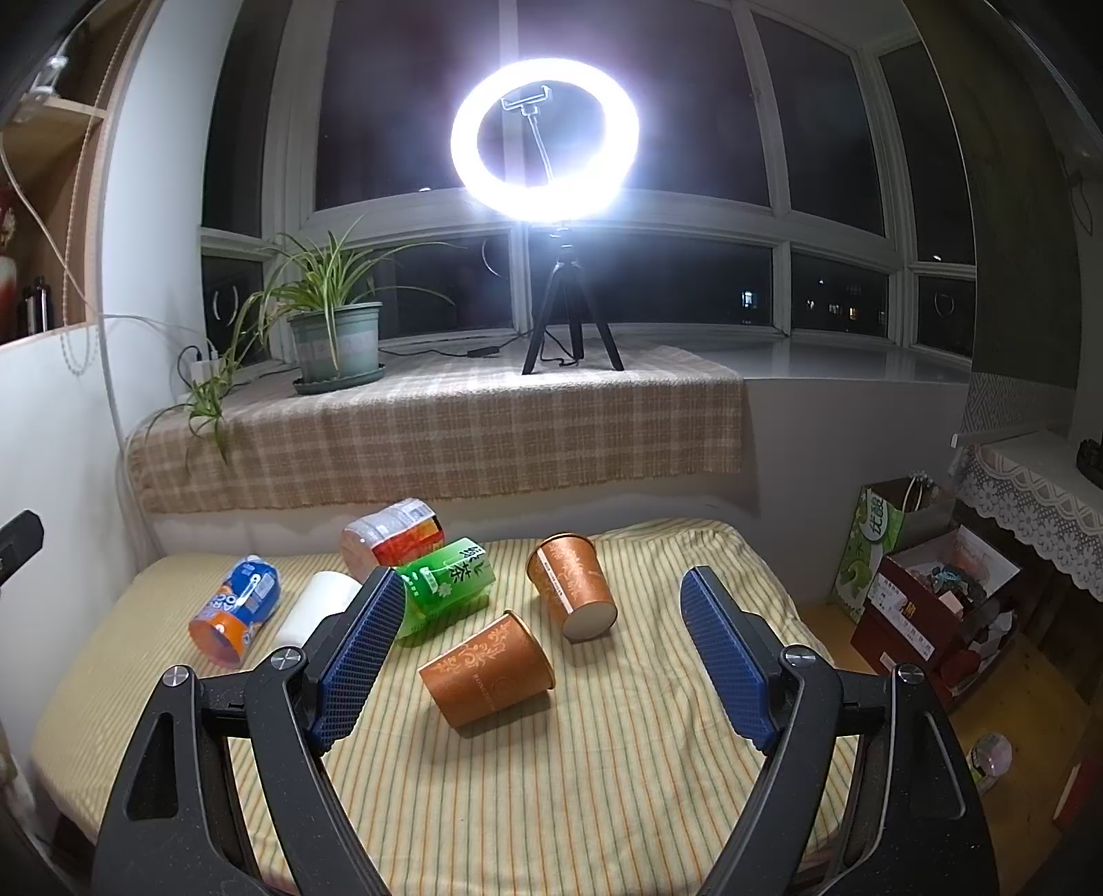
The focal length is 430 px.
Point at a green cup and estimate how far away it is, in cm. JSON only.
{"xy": [444, 586], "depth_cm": 37.4}
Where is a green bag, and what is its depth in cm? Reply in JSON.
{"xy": [868, 552], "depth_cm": 57.1}
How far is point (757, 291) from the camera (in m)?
1.259
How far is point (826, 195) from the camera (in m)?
1.110
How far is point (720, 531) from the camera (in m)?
0.500
